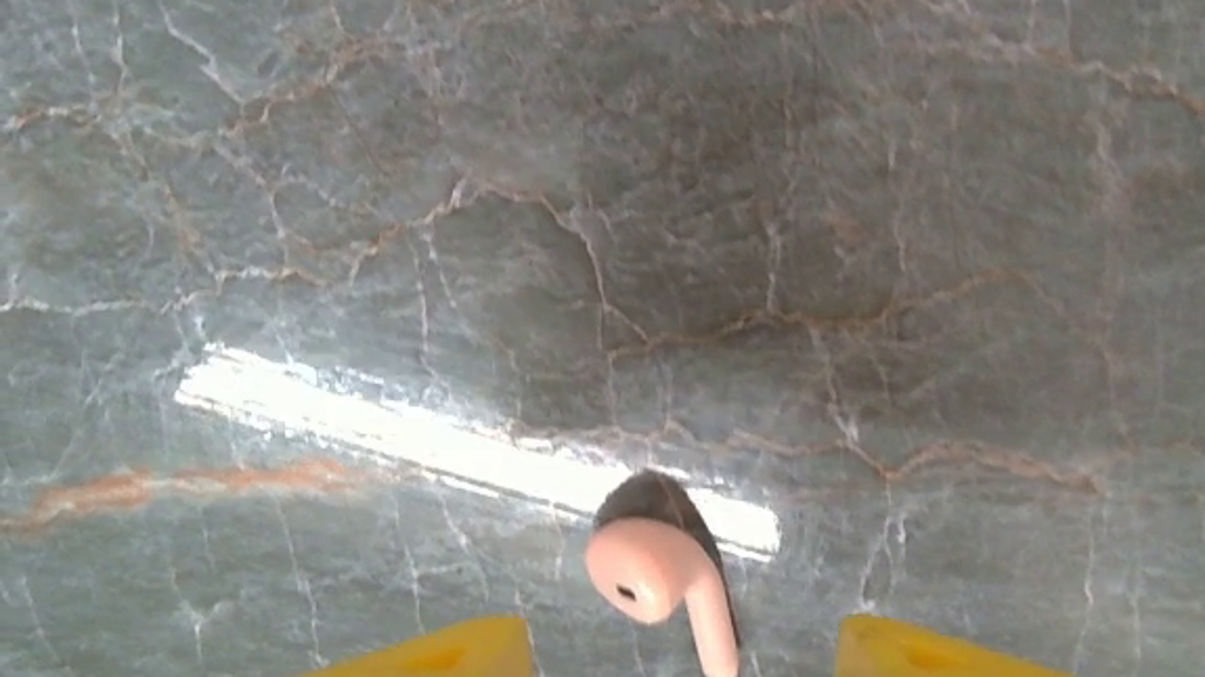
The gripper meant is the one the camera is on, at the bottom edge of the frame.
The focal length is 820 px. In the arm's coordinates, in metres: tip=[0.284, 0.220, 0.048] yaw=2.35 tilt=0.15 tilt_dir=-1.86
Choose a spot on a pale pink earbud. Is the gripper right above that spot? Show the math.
Pale pink earbud: pixel (650, 569)
Where the gripper would land: (695, 519)
Offset right in the image ~ -0.006 m
Offset up in the image ~ -0.004 m
Image right, in the arm's axes = (cos(yaw), sin(yaw)) = (cos(2.35), sin(2.35)) = (-0.703, 0.711)
Image up, in the arm's axes = (-sin(yaw), cos(yaw)) = (-0.711, -0.703)
Move = offset right * image right + offset up * image up = -0.006 * (-0.703, 0.711) + (-0.004) * (-0.711, -0.703) = (0.007, -0.001) m
New position = tip + move = (0.284, 0.220) + (0.007, -0.001) = (0.291, 0.219) m
Distance to move = sqrt(0.007**2 + (-0.001)**2) = 0.007 m
Lined up (within 0.02 m)? 0.007 < 0.02, so yes
